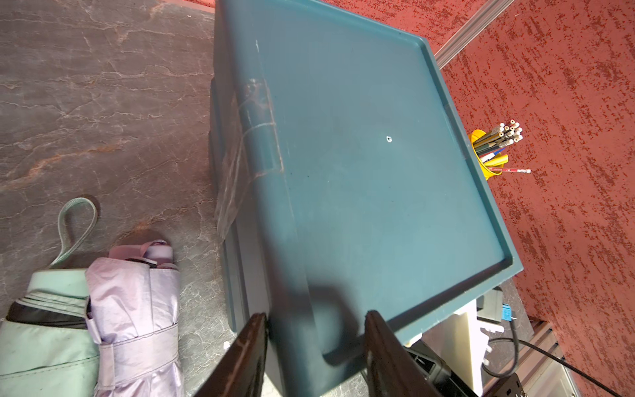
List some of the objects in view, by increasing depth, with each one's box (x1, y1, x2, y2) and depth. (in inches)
- teal plastic drawer unit: [210, 0, 522, 397], 4.8 in
- lavender folded umbrella: [86, 240, 184, 397], 7.4 in

